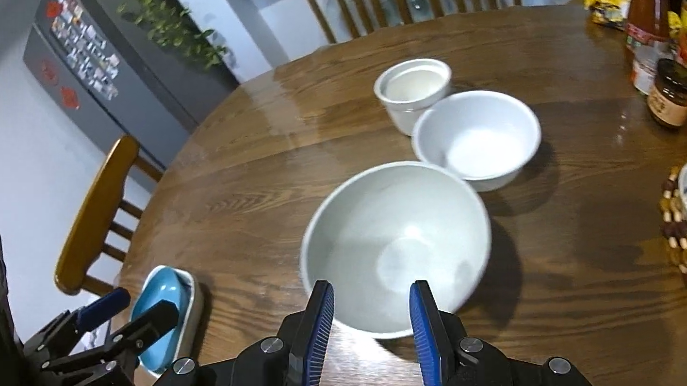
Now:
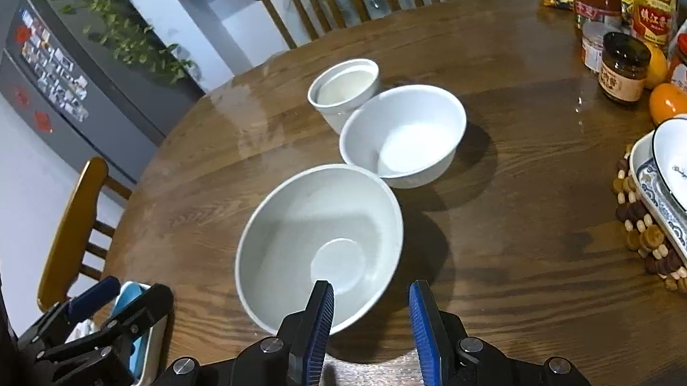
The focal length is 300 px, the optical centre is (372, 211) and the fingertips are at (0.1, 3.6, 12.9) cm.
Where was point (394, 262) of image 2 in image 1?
[477, 264]
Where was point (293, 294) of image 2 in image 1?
[358, 290]
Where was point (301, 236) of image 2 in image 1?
[369, 231]
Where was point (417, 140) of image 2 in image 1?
[487, 145]
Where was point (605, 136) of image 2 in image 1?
[653, 157]
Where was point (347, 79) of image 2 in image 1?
[414, 78]
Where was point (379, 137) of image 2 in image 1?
[448, 139]
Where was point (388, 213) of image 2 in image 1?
[468, 215]
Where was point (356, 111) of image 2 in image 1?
[428, 111]
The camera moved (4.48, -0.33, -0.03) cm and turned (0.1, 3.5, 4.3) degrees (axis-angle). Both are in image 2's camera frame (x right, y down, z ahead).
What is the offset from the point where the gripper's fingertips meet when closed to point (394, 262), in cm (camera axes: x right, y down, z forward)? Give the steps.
Match in image 1: (477, 264)
Lens distortion: too large to triangulate
Estimated depth ~ 17.7 cm
Right of the camera = (x - centre x) * depth / focal length = (394 - 372) * 17.7 / 300 = 1.3 cm
Down from the camera = (y - centre y) * depth / focal length = (262 - 211) * 17.7 / 300 = 3.0 cm
From the fingertips = (right, down, depth) - fingertips = (1.3, 3.0, 17.7) - (0.1, 3.6, 12.9) = (1.2, -0.6, 4.8) cm
Between the fingers? no
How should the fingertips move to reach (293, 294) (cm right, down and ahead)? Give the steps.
Match in image 1: (358, 290)
Lens distortion: too large to triangulate
Estimated depth ~ 23.9 cm
Right of the camera ~ -6.7 cm
Down from the camera ~ 6.9 cm
From the fingertips = (right, down, depth) - fingertips = (-6.7, 6.9, 23.9) - (0.1, 3.6, 12.9) = (-6.8, 3.3, 11.0) cm
Between the fingers? no
